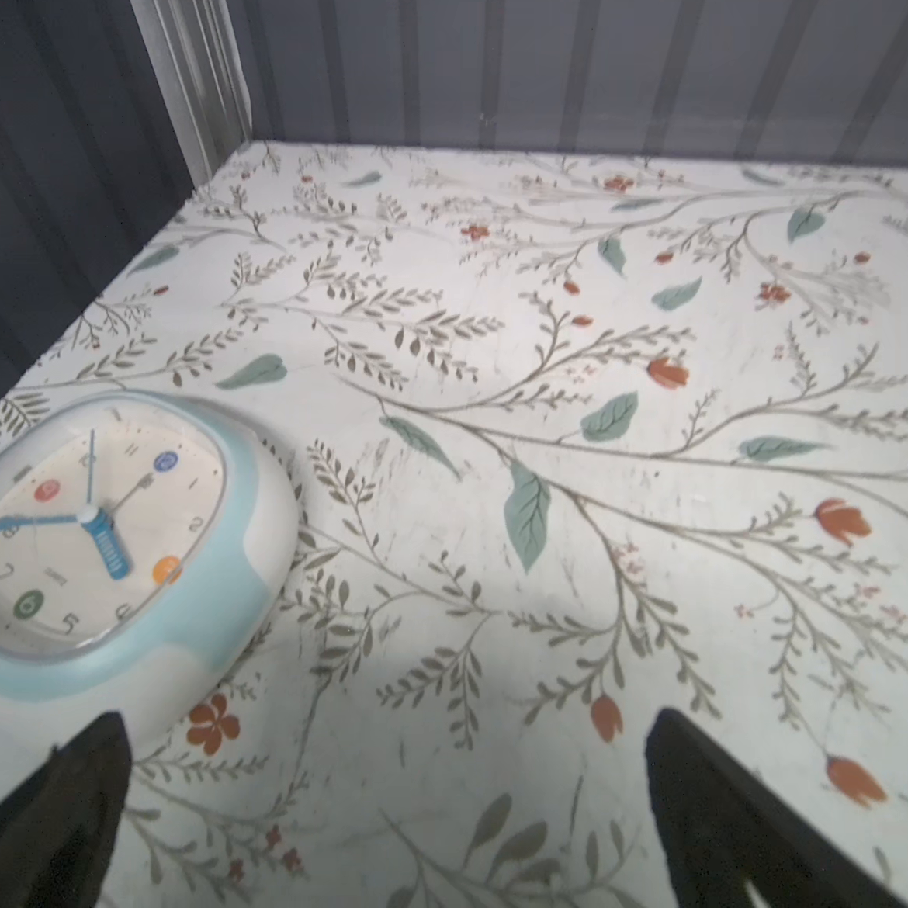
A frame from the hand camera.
approach-axis distance from the fingertips to the small white clock: 59mm
L/R of the small white clock w.r.t. gripper: Left
